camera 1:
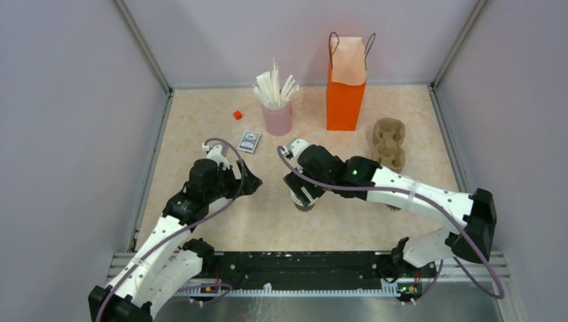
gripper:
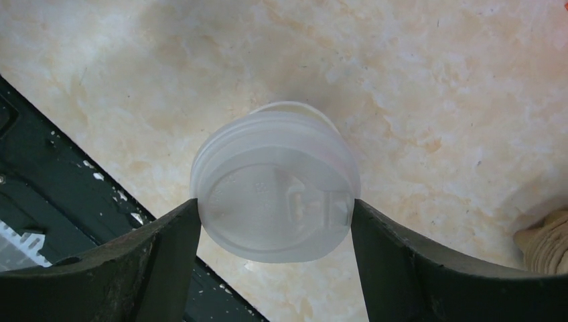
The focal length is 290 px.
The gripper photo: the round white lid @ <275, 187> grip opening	7.7 cm
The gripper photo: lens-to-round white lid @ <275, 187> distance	13.0 cm
